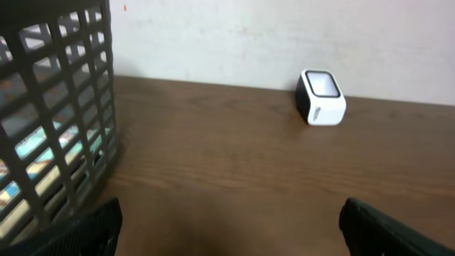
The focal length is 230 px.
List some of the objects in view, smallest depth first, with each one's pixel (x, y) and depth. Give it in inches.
1. dark gray plastic basket: [58, 141]; 7.9 in
2. white and black cube: [320, 101]; 19.5 in

